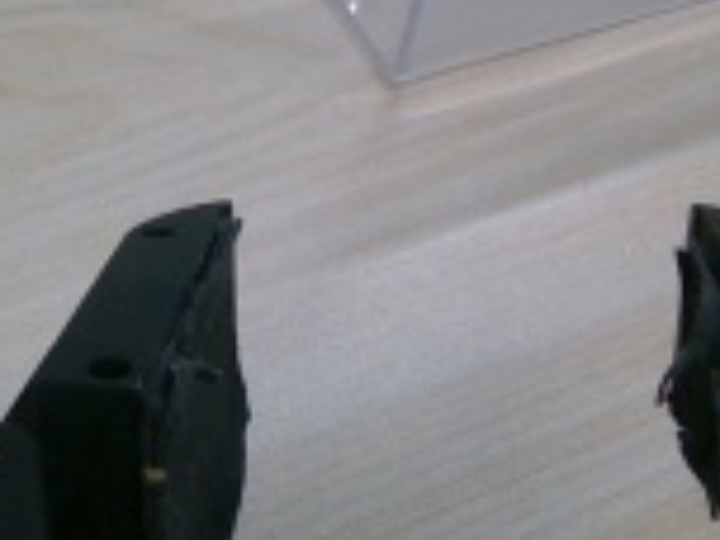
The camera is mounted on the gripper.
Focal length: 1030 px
Depth check: is the spot at 405,253 in front of the spot at 717,262 from the camera's point of view? Answer yes or no.
no
Depth check: is the spot at 632,409 in front of the spot at 627,11 from the camera's point of view? Answer yes or no.
yes
Taking 9 cm as the threshold, is the spot at 281,210 beyond it from the camera? Answer yes or no.
yes
Camera-to-spot at 101,78 range, in cm? Leave out the unit.
19
How far off is the spot at 125,26 from whoever took this picture, in cm? Leave out the unit.
19
Let me check the distance from the spot at 281,210 to the spot at 101,78. Measure in cm. Leave out the unit.
4
